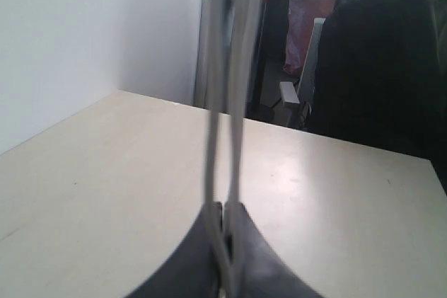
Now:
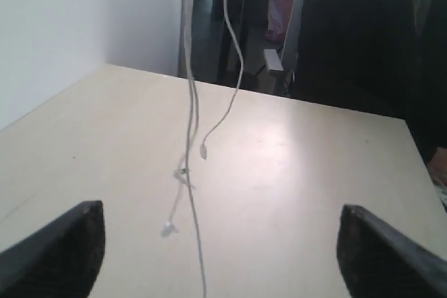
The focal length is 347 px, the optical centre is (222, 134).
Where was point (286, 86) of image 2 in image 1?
[302, 119]
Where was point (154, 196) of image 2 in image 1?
[155, 230]
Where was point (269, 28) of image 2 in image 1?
[287, 62]
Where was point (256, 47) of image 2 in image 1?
[273, 79]
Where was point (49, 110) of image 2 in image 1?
[57, 134]
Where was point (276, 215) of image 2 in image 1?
[287, 260]
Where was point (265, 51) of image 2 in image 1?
[281, 83]
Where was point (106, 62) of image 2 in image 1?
[118, 89]
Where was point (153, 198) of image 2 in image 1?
[153, 233]
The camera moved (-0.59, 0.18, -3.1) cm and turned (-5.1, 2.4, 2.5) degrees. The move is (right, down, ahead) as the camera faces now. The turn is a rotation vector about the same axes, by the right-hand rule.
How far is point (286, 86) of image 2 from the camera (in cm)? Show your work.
In image 1: (302, 119)
Lens distortion: small
Corrected for the turn = (302, 119) rotated by (5.1, -2.4, -2.5) degrees = (286, 85)
Shift in y = 85 − 86 = -1 px, too small to triangulate
Depth by eye ≈ 119.7 cm
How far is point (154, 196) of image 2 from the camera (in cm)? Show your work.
In image 1: (155, 230)
Lens distortion: small
Corrected for the turn = (155, 230) rotated by (5.1, -2.4, -2.5) degrees = (145, 201)
Shift in x = 145 − 154 = -9 px, too small to triangulate
Depth by eye ≈ 48.0 cm
